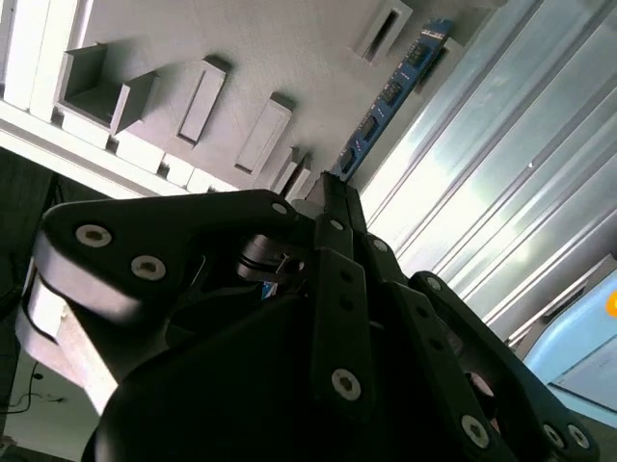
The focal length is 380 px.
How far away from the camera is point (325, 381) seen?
6.5 centimetres

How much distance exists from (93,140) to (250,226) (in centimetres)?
23.4

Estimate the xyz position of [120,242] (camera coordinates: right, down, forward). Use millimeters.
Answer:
(-38, 3, 77)

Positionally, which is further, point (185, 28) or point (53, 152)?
point (53, 152)

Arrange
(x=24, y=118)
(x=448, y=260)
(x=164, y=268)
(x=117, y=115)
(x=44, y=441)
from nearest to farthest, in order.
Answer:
(x=164, y=268) < (x=117, y=115) < (x=24, y=118) < (x=448, y=260) < (x=44, y=441)

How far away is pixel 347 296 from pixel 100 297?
52mm

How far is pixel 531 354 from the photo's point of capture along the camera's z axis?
1.082 feet

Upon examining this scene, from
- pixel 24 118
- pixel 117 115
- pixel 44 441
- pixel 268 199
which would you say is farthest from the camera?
pixel 44 441

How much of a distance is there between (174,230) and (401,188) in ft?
0.761

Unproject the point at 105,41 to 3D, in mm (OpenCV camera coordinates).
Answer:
(-127, -118, 238)

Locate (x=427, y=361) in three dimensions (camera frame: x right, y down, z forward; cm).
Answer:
(2.5, 2.8, 8.0)

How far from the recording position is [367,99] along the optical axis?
25.4 centimetres

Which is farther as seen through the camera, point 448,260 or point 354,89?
point 448,260

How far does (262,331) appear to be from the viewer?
0.079 meters

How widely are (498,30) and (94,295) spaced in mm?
268

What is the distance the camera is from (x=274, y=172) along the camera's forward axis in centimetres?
28.0

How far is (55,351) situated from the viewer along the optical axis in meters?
0.082

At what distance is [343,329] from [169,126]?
0.232 m

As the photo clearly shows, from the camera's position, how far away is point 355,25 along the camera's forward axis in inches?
9.08

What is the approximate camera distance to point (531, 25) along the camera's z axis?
9.22 inches

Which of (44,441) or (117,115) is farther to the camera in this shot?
(44,441)

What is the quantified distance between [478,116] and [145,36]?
0.226 meters

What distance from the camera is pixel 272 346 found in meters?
0.076
